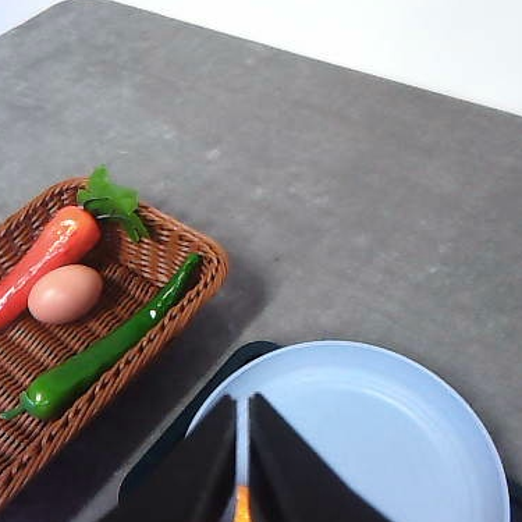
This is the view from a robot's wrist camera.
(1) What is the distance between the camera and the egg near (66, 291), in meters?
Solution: 0.490 m.
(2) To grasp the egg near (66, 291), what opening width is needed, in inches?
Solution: 2.1 in.
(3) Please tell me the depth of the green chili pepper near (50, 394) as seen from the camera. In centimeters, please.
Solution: 42.7 cm.
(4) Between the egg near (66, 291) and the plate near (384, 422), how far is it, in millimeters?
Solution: 257 mm.
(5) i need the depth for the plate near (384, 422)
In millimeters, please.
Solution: 428 mm.
